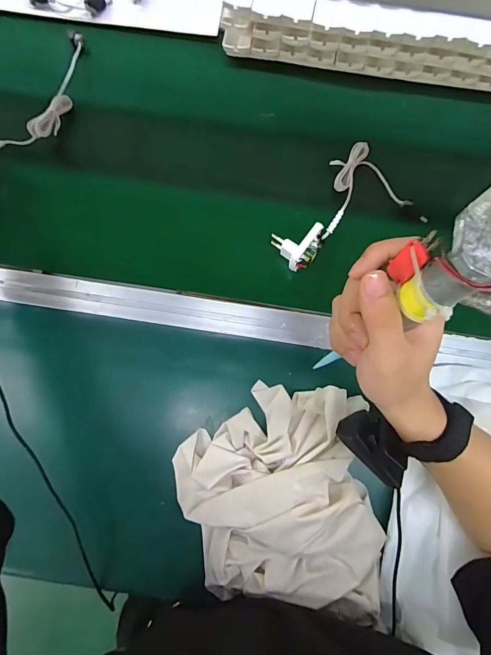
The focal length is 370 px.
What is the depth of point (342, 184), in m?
0.451
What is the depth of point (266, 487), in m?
0.365
